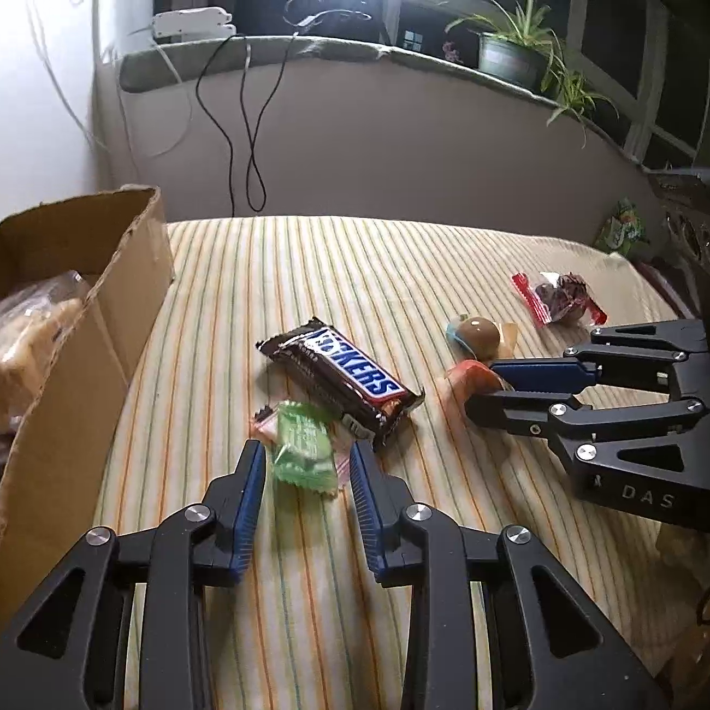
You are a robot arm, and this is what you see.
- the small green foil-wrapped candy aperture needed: 0.022 metres.
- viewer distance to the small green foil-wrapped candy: 0.123 metres.
